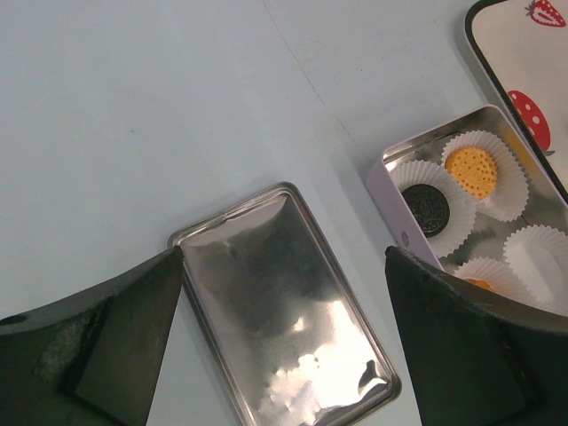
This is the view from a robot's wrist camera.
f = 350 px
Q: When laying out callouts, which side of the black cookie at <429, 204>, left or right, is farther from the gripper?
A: right
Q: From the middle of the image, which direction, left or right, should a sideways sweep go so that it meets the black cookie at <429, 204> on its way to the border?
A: right
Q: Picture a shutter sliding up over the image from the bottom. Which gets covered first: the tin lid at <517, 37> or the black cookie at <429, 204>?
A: the black cookie
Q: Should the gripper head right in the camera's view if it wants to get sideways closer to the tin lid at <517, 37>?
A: yes
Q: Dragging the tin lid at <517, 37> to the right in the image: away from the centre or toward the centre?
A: away from the centre
